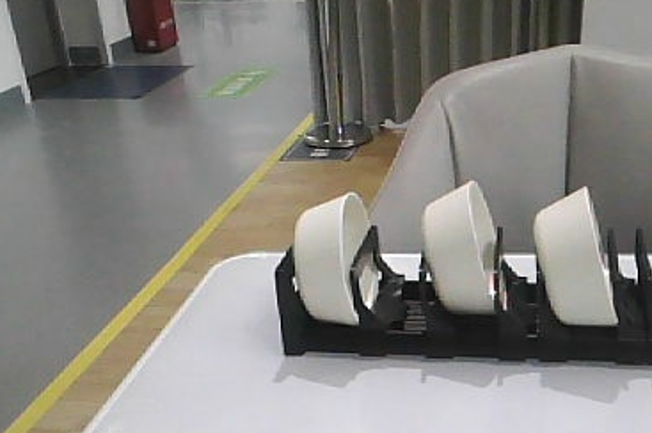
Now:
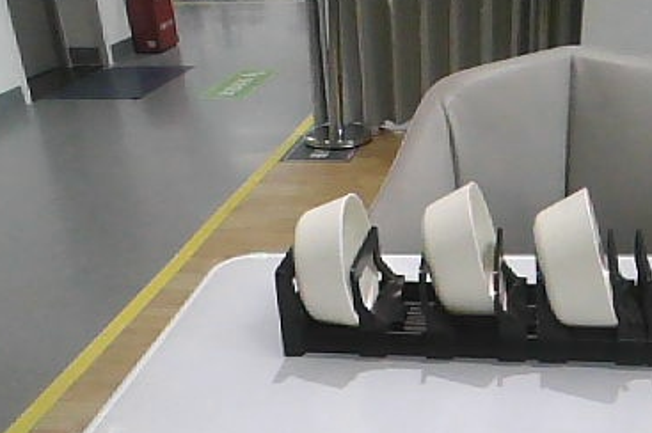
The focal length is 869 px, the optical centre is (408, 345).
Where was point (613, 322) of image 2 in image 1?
[613, 321]
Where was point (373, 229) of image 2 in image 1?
[373, 228]
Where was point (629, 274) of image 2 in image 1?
[630, 273]
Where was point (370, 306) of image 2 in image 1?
[370, 305]
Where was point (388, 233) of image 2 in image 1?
[388, 232]
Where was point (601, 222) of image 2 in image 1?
[601, 221]
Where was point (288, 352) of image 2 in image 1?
[288, 351]
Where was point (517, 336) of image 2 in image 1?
[517, 335]
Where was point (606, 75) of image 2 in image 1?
[607, 74]
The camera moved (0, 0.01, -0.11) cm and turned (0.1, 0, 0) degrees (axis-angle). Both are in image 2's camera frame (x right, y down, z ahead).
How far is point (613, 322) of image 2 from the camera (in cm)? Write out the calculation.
Match in image 1: (613, 321)
Lens distortion: small
Without the rotation = (613, 321) rotated by (-0.1, 0, 0) degrees = (613, 323)
Parallax in y = 323 - 322 = 1 px, too small to triangulate
Estimated depth: about 70.3 cm
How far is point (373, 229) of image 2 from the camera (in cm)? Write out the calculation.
Match in image 1: (373, 228)
Lens distortion: small
Without the rotation = (373, 228) rotated by (-0.1, 0, 0) degrees = (373, 230)
Parallax in y = 230 - 229 = 1 px, too small to triangulate
Estimated depth: about 79.7 cm
